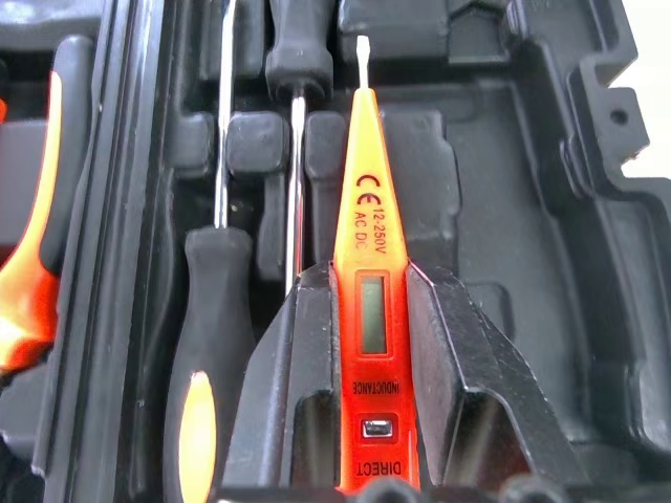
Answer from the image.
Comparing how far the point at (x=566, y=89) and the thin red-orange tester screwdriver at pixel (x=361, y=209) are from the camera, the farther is the point at (x=566, y=89).
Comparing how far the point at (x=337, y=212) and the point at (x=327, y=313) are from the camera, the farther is the point at (x=337, y=212).
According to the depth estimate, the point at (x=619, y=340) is 109 millimetres from the camera.
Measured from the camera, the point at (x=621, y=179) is 109 millimetres away.
